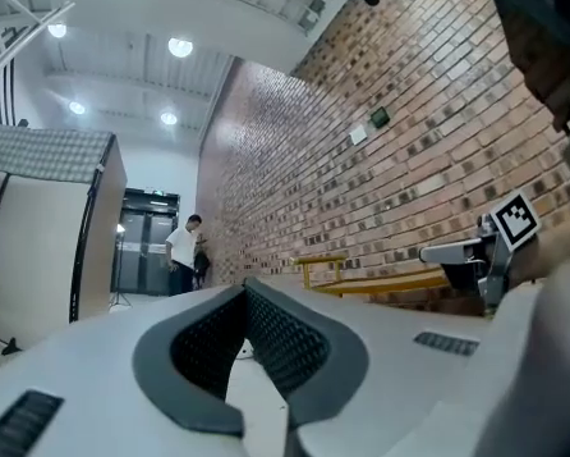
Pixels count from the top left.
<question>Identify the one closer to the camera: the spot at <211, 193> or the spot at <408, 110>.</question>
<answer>The spot at <408, 110></answer>
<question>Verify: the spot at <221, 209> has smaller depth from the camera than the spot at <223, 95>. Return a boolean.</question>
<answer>True</answer>
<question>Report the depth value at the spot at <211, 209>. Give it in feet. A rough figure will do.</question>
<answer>12 feet</answer>
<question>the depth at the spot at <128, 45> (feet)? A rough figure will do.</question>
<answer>8 feet</answer>
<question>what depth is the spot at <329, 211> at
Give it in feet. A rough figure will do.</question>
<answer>4 feet</answer>
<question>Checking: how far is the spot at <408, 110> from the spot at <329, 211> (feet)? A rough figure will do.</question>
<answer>2 feet</answer>
